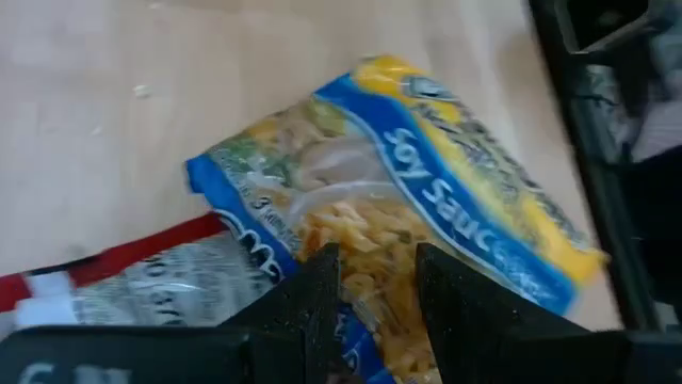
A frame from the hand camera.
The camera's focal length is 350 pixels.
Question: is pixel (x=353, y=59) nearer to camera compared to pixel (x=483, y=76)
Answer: yes

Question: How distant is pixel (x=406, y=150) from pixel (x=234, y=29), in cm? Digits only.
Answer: 9.4

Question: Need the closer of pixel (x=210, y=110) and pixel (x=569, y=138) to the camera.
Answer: pixel (x=210, y=110)

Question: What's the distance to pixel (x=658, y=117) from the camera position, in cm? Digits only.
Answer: 19.1

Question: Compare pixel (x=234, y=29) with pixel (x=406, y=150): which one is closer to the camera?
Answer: pixel (x=406, y=150)

